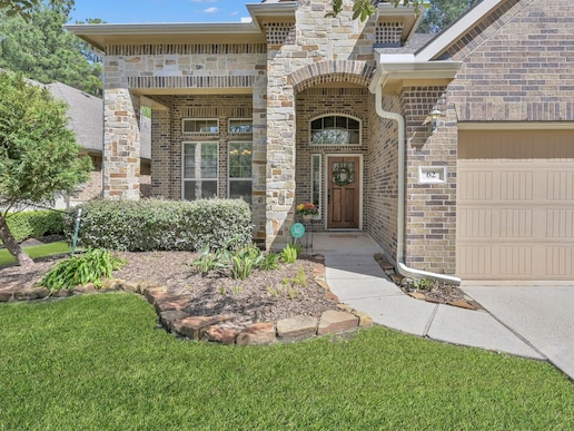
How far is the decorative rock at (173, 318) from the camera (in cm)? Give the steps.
Edge pixels: (158, 315), (189, 315)
Actual size: about 31.0 cm
Apparent size = 189 - 158 = 31 px
Focal length: about 360 px
Depth = focal length * actual size / apparent size = 360 * 31.0 / 31 = 360.0 cm
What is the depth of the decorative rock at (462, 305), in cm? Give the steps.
Edge pixels: (450, 302), (477, 308)
Actual size: about 33.5 cm
Apparent size = sqrt((477 - 450)^2 + (308 - 302)^2) = 28 px
Depth = focal length * actual size / apparent size = 360 * 33.5 / 28 = 430.7 cm
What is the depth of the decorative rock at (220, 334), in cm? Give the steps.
Edge pixels: (203, 330), (236, 337)
Actual size: about 31.4 cm
Apparent size = sqrt((236 - 203)^2 + (337 - 330)^2) = 34 px
Depth = focal length * actual size / apparent size = 360 * 31.4 / 34 = 332.5 cm
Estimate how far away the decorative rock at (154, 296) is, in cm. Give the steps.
Edge pixels: (146, 300), (164, 286)
Actual size: about 27.7 cm
Apparent size = sqrt((164 - 146)^2 + (300 - 286)^2) = 23 px
Depth = focal length * actual size / apparent size = 360 * 27.7 / 23 = 433.6 cm
